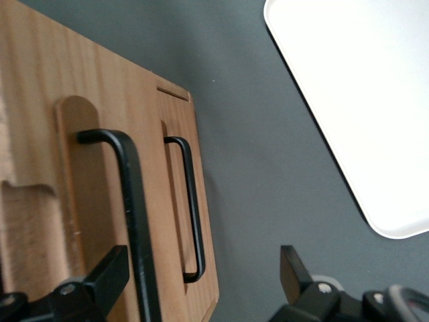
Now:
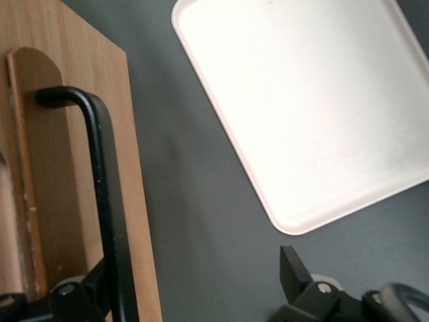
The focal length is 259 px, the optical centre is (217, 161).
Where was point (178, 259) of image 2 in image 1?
[263, 257]
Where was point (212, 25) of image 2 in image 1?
[307, 15]
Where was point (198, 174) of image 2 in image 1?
[287, 172]
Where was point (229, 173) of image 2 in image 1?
[321, 171]
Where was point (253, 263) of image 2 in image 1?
[344, 266]
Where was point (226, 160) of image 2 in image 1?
[318, 158]
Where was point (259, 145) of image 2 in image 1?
[355, 143]
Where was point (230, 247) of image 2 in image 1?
[320, 247]
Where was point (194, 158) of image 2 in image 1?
[284, 156]
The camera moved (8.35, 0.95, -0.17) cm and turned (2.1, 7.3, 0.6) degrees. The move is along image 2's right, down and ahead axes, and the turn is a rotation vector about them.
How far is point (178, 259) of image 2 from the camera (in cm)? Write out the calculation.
In image 1: (263, 257)
Lens distortion: small
Without the rotation = (263, 257) rotated by (-2.1, -7.3, -0.6) degrees = (231, 266)
Parallax in x = 231 - 178 = 53 px
Pixels from centre = 231 - 217 = 14 px
Depth = (focal length * move right - pixels from centre * move ahead) / parallax = (259 * 8.35 - 14 * (-0.17)) / 53 = (2162.65 - (-2.38)) / 53 = 2165.03 / 53 = 40.8 cm
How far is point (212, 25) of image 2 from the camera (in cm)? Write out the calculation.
In image 1: (307, 15)
Lens distortion: small
Without the rotation = (307, 15) rotated by (-2.1, -7.3, -0.6) degrees = (269, 31)
Parallax in x = 269 - 212 = 57 px
Pixels from centre = 269 - 217 = 52 px
Depth = (focal length * move right - pixels from centre * move ahead) / parallax = (259 * 8.35 - 52 * (-0.17)) / 57 = (2162.65 - (-8.84)) / 57 = 2171.49 / 57 = 38.1 cm
